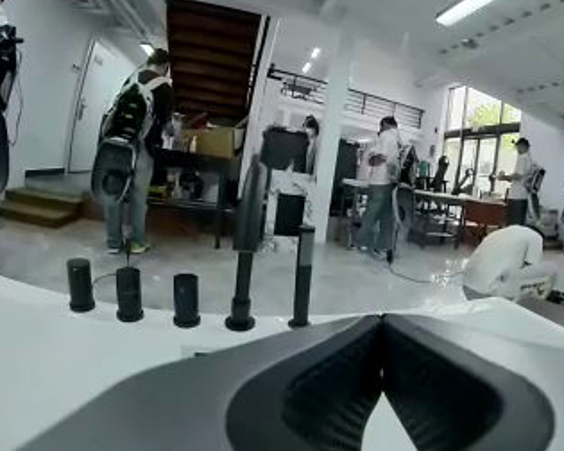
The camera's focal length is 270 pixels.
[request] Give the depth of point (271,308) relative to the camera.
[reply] approx. 5.7 feet
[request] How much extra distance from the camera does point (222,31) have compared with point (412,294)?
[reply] approx. 4.2 feet
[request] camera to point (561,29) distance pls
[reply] approx. 4.4 feet
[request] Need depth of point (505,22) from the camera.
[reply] approx. 5.6 feet
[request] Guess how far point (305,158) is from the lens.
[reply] approx. 10.8 feet
